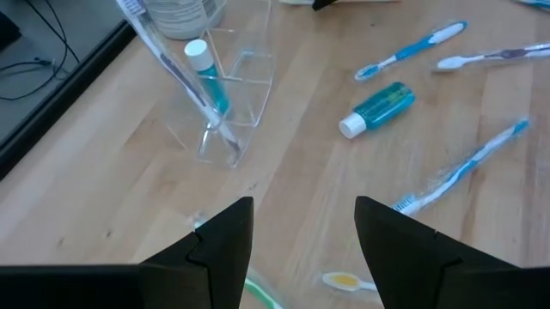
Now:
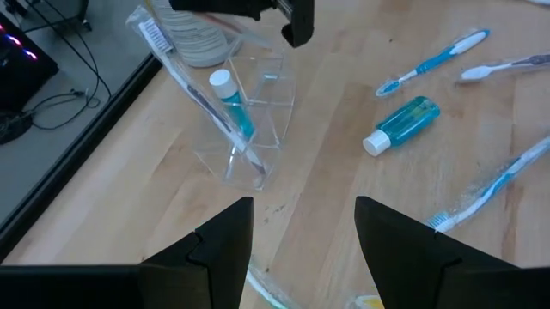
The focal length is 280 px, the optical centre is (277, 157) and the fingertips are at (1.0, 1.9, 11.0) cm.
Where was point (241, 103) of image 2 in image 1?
[217, 76]
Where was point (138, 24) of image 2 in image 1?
out of view
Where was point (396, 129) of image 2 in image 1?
[372, 113]
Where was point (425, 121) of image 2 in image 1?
[401, 107]
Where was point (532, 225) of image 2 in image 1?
[490, 208]
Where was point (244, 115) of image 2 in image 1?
[220, 89]
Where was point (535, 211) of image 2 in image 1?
[494, 195]
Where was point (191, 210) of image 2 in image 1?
[161, 185]
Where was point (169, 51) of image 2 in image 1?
[142, 15]
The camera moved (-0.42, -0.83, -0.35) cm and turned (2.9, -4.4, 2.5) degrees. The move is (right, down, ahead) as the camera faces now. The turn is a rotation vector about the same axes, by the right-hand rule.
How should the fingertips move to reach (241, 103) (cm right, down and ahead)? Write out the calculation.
In image 1: (217, 76)
Lens distortion: small
With the camera's turn undone = (217, 76) rotated by (-2.9, 4.4, -2.5) degrees = (237, 94)
Shift in y = 94 - 103 = -9 px, too small to triangulate
Depth ≈ 30.1 cm
Right of the camera = (x - centre x) · depth / focal length = (241 - 277) · 30.1 / 280 = -3.9 cm
Down from the camera = (y - centre y) · depth / focal length = (103 - 157) · 30.1 / 280 = -5.8 cm
Offset = (right, down, depth) - fingertips = (-3.9, -5.8, 30.1) - (1.0, 1.9, 11.0) = (-4.9, -7.7, 19.1) cm
Between the fingers? no
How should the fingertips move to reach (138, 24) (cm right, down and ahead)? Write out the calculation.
In image 1: out of view, so can't triangulate
Depth ≈ 23.8 cm
Right of the camera ≈ -11.9 cm
Down from the camera ≈ -11.5 cm
Offset = (right, down, depth) - fingertips = (-11.9, -11.5, 23.8) - (1.0, 1.9, 11.0) = (-12.9, -13.4, 12.8) cm
Between the fingers? no
